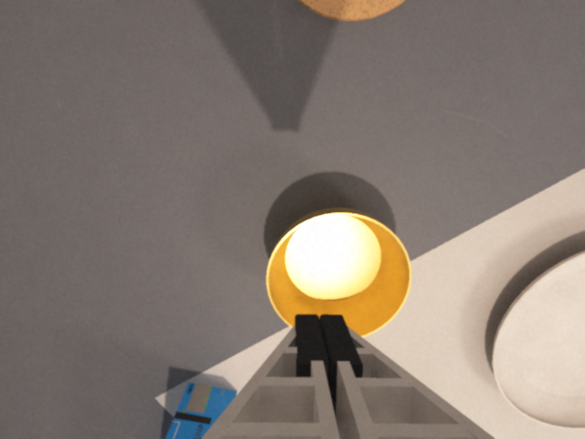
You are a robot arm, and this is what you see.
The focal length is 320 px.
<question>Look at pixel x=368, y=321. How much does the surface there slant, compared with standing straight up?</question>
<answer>roughly 7°</answer>
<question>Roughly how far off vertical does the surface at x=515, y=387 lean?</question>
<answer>roughly 68°</answer>
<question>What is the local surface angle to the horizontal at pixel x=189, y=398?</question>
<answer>roughly 90°</answer>
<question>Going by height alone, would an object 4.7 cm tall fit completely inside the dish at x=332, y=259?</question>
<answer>no</answer>
